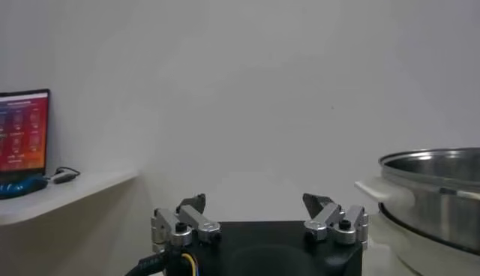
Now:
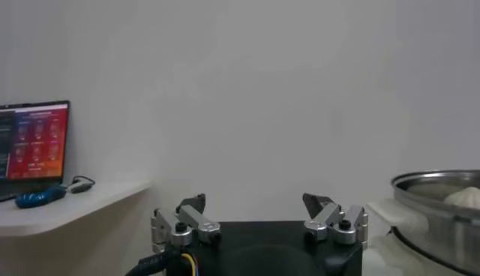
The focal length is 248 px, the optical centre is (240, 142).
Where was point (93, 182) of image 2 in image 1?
[78, 173]
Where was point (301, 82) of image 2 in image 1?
[289, 65]
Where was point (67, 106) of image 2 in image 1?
[47, 94]
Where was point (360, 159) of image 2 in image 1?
[349, 142]
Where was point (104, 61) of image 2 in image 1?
[85, 47]
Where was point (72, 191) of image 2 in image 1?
[55, 182]
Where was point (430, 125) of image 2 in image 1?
[418, 107]
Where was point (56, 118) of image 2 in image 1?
[36, 107]
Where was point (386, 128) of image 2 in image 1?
[374, 111]
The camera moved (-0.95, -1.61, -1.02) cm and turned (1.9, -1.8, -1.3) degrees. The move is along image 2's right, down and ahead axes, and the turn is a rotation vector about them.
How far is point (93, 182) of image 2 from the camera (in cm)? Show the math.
Same point in image 1: (78, 173)
Lens distortion: small
With the camera's turn undone = (78, 173) rotated by (-1.9, 1.8, 1.3) degrees = (87, 177)
Shift in x = 87 - 93 = -6 px, too small to triangulate
Depth by eye ≈ 69.2 cm
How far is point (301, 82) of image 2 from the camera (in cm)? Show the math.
Same point in image 1: (289, 65)
Lens distortion: small
With the camera's turn undone = (289, 65) rotated by (-1.9, 1.8, 1.3) degrees = (298, 75)
Shift in y = 75 - 82 = -7 px, too small to triangulate
Depth by eye ≈ 63.9 cm
